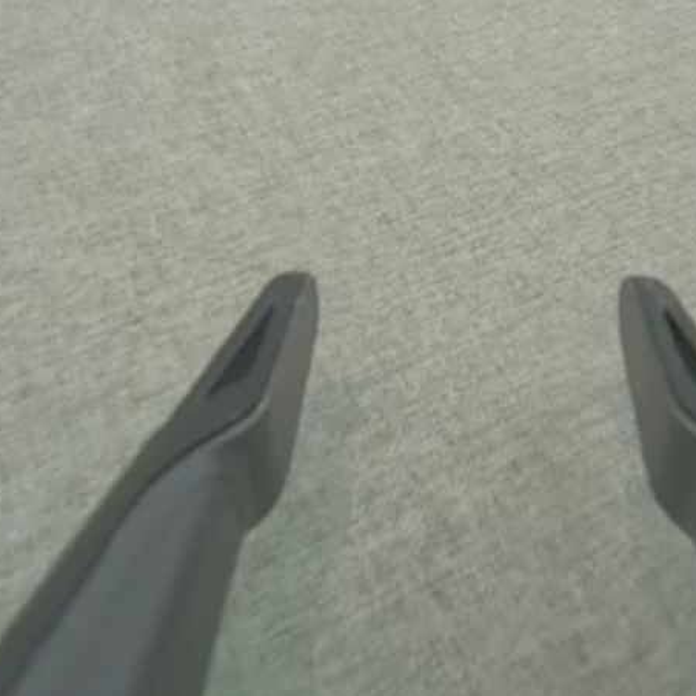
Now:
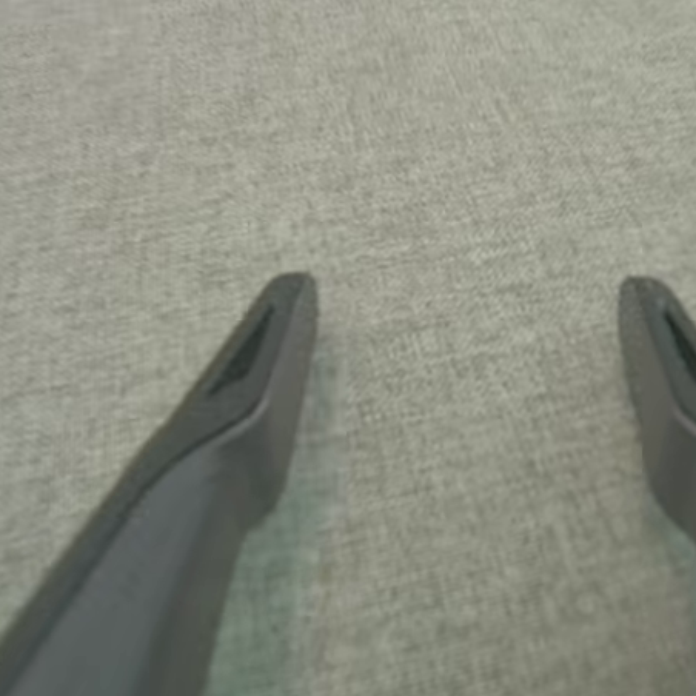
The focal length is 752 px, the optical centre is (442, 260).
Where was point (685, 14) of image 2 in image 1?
[157, 174]
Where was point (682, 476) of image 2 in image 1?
on the gripper
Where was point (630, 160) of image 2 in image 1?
[26, 386]
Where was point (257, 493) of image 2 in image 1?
on the gripper
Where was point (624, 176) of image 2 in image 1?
[11, 410]
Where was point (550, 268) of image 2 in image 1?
out of view
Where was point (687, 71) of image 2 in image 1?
[133, 251]
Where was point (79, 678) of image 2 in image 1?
on the gripper
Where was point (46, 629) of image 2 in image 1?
on the gripper
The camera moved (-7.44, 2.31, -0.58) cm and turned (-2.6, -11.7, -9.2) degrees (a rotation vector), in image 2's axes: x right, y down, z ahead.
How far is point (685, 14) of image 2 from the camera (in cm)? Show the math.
In image 1: (157, 174)
Lens distortion: small
With the camera's turn undone = (157, 174) rotated by (2.6, 11.7, 9.2) degrees = (339, 114)
Shift in x = 339 − 685 = -346 px
Pixels from centre = 339 − 442 = -103 px
Depth = (focal length × move right − pixels from centre × move ahead) ÷ shift = (752 × (-7.44) − (-103) × (-0.58)) ÷ (-346) = (-5594.88 − 59.74) ÷ (-346) = -5654.62 ÷ (-346) = 16.3 cm
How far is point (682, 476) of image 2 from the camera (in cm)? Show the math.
In image 1: it moves with the camera, so can't triangulate
Depth ≈ 8.0 cm
